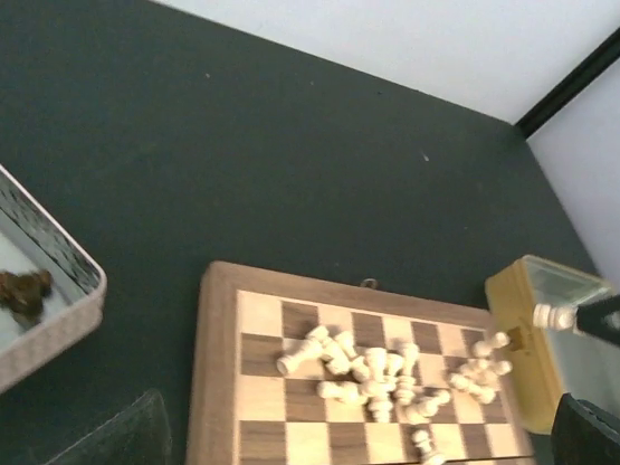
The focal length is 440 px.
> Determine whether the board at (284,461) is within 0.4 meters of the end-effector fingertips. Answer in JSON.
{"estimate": true}
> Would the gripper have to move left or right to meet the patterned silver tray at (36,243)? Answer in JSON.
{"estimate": "left"}
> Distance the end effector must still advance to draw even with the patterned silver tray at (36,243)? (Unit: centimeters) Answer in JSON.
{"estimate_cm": 18.1}
